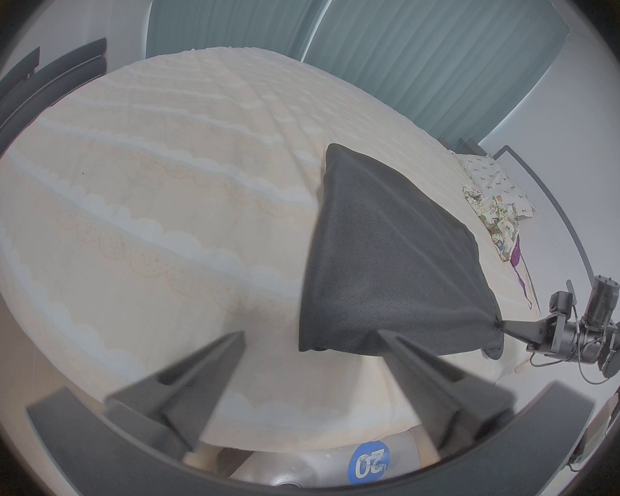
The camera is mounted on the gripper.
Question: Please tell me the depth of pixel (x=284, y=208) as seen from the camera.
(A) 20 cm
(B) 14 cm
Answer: B

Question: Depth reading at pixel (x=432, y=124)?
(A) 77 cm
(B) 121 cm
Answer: B

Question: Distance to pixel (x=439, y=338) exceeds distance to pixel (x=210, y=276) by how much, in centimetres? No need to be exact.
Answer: 4 cm

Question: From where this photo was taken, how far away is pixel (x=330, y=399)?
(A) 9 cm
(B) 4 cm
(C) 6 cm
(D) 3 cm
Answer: A

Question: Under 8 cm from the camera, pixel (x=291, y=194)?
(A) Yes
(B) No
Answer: B

